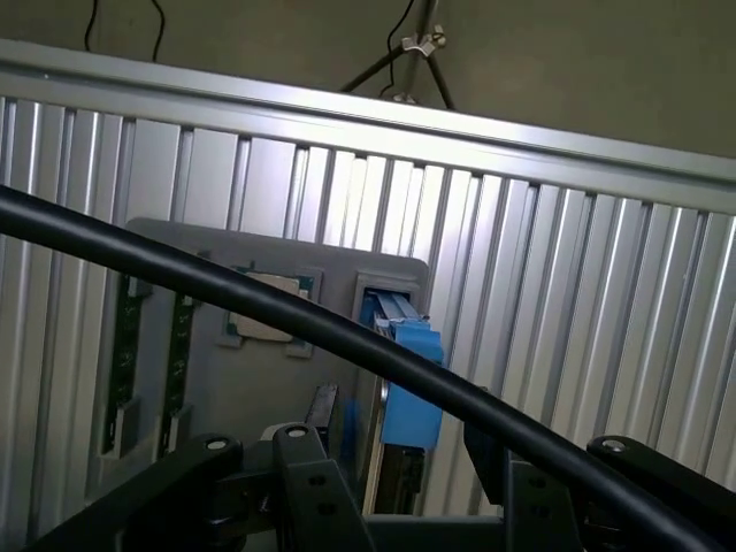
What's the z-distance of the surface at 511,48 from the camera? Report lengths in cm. 113.3
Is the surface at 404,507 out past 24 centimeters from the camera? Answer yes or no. no
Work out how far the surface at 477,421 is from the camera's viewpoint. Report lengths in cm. 7.9
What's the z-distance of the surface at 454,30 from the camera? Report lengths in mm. 1128
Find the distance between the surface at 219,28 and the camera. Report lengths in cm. 112.3
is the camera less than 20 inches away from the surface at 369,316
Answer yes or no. yes
